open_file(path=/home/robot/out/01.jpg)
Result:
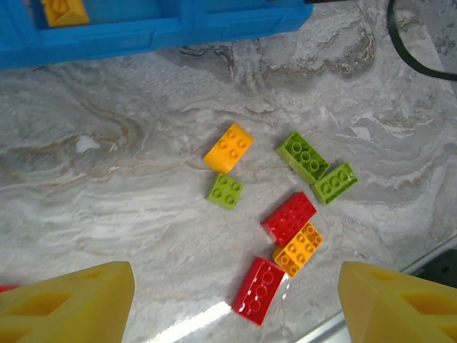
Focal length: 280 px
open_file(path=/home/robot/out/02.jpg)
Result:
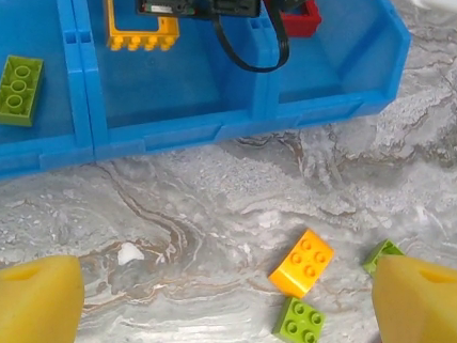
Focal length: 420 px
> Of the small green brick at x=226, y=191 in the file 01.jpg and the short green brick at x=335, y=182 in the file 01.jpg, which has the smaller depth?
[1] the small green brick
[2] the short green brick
[1] the small green brick
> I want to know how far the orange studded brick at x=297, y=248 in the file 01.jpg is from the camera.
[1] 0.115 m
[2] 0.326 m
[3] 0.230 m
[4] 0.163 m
[2] 0.326 m
